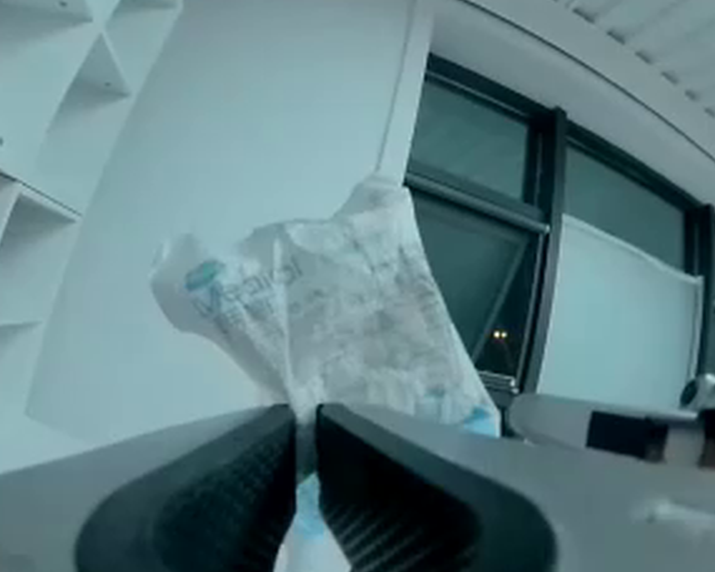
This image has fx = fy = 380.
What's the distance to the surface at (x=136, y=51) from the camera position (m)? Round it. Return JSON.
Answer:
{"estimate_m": 0.72}
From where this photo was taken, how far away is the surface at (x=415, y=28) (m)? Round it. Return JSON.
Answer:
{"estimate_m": 1.34}
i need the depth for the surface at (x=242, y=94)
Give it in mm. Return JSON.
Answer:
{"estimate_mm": 1094}
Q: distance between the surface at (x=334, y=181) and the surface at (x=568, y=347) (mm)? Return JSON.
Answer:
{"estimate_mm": 1477}
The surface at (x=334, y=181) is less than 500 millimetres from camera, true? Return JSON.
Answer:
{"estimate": false}
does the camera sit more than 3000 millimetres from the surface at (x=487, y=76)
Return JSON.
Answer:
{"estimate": false}
